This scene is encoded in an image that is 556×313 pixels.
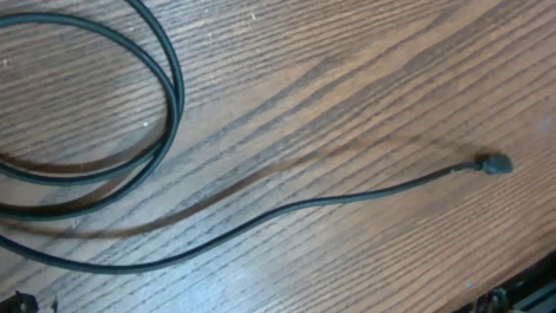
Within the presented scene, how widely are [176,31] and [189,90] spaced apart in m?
0.026

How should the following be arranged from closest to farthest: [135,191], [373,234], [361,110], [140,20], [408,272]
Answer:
[140,20], [135,191], [361,110], [373,234], [408,272]

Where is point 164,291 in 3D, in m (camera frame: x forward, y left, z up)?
(0.228, 0.058, -0.069)

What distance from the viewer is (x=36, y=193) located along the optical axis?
19.0 centimetres

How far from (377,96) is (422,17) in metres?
0.047

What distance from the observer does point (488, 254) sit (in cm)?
31.7

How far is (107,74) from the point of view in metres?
0.187

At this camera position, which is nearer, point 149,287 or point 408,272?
point 149,287

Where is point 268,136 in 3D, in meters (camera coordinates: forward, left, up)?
(0.225, 0.005, 0.010)

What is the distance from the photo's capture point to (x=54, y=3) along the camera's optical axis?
173mm

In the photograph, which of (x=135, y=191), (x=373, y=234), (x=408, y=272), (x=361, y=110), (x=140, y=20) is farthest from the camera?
(x=408, y=272)

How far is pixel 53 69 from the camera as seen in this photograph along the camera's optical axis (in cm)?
17.9

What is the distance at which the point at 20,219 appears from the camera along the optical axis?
188 millimetres

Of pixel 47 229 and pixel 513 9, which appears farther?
pixel 513 9

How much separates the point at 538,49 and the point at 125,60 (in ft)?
0.795

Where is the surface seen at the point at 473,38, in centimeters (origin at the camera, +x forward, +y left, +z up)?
(25.7, -11.0, 6.7)

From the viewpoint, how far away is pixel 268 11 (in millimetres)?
207

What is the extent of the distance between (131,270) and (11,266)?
0.052 m

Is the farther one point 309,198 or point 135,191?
point 309,198

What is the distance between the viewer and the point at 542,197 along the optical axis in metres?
0.321

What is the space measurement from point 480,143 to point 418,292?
0.106 metres

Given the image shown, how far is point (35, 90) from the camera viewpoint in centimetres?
17.9

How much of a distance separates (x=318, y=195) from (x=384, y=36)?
9.1 cm
